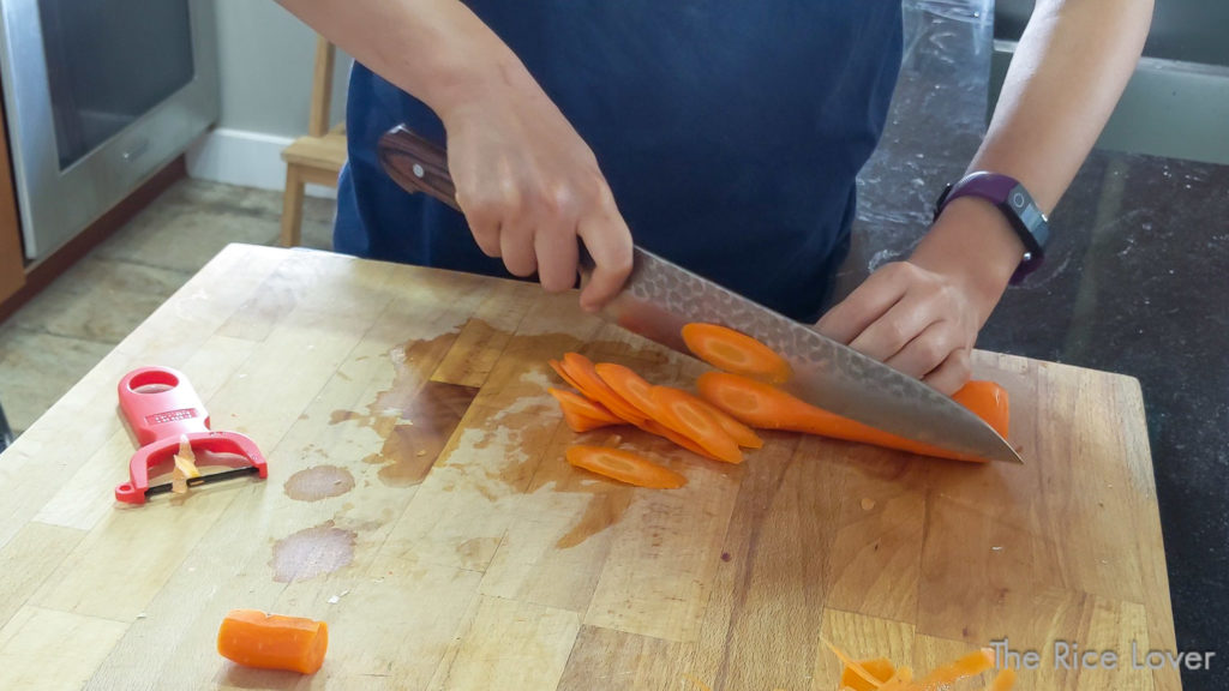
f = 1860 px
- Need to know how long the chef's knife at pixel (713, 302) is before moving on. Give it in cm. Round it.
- Probably 33 centimetres.
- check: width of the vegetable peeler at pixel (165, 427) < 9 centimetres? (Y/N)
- Y
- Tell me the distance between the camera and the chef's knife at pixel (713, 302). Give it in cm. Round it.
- About 86 centimetres from the camera.
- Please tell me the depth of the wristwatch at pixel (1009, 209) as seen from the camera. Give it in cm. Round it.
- It's about 92 centimetres away.
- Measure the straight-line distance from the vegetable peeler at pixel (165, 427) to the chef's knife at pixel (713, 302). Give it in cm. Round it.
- Straight line: 26 centimetres.
